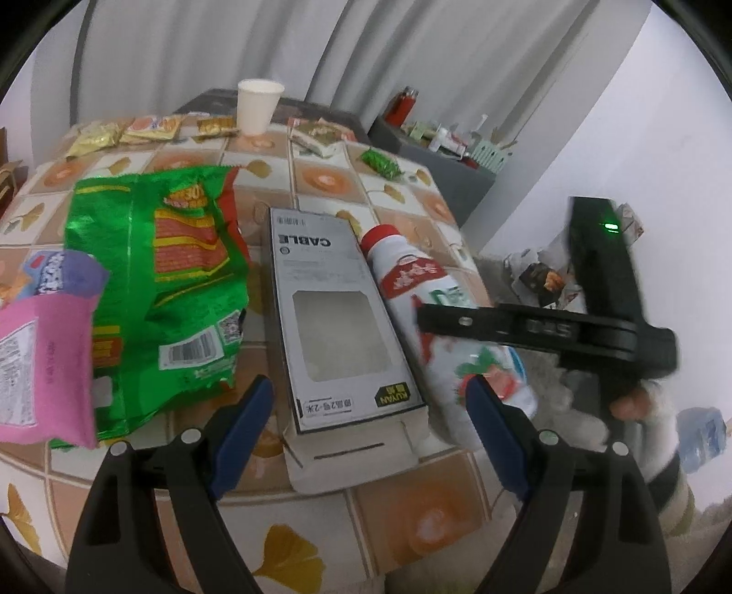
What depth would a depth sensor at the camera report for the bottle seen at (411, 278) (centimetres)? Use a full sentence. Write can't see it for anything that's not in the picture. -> The camera sees the bottle seen at (411, 278) at a depth of 19.4 centimeters.
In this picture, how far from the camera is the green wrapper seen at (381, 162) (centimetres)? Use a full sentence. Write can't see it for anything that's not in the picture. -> Measured from the camera, the green wrapper seen at (381, 162) is 39.1 centimeters away.
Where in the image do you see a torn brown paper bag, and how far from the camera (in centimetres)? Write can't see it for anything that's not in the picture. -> can't see it
